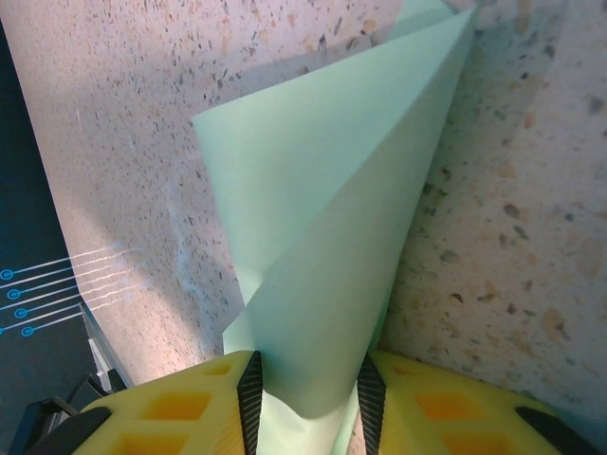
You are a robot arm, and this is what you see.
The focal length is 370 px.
**Question:** Is pixel (295,295) more remote from the camera than pixel (93,250)? Answer yes or no.
**Answer:** no

**Question:** Is pixel (386,413) more remote from the camera than pixel (248,32)? Answer yes or no.
**Answer:** no

**Question:** Is pixel (142,254) more remote from the camera than pixel (21,141)? Answer yes or no.
**Answer:** no

**Question:** distance from camera to pixel (170,178) (centimeters)? Reply in plain English.
**Answer:** Close to 17.0 cm.

**Question:** Measure how far pixel (93,250) and pixel (170,178) are from each other. Give it in centimeters. Reply in plain English.
**Answer:** It's about 28.5 cm.

